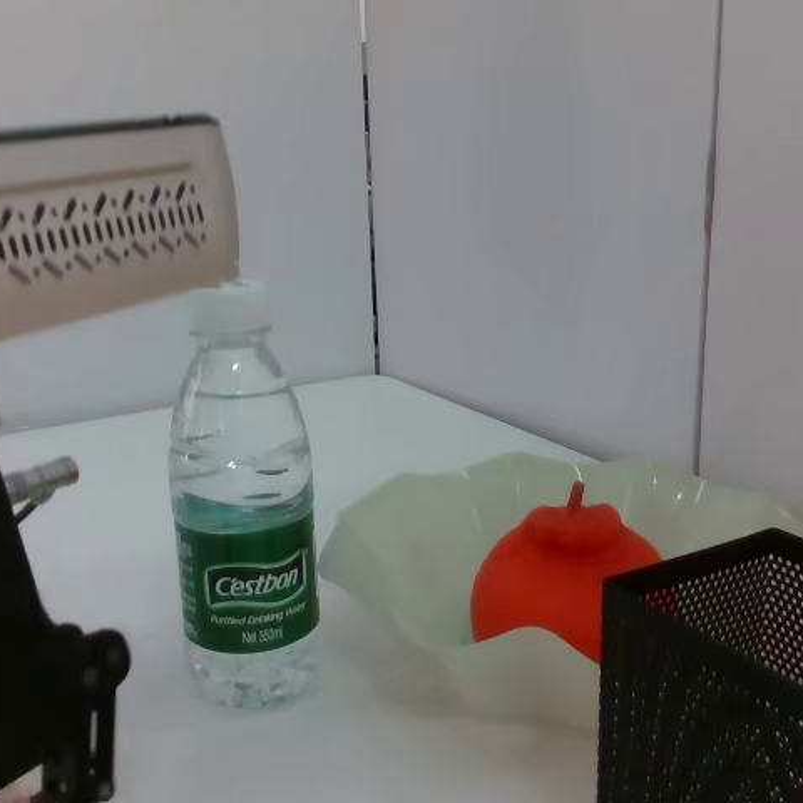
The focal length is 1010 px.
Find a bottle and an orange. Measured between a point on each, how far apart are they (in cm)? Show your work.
Bottle: at (245, 521), depth ≈ 40.7 cm
Orange: at (559, 577), depth ≈ 42.2 cm
Gap in the image plane ≈ 13.2 cm
Depth gap = 42.2 - 40.7 = 1.5 cm
Straight-line distance = √(gap in the image plane² + depth gap²) = √(13.2² + 1.5²) = 13.3 cm
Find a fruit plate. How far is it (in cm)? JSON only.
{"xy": [400, 554], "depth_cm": 50.3}
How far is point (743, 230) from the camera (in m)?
0.598
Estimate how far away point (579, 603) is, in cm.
41.4
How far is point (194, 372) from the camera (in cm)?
41.3
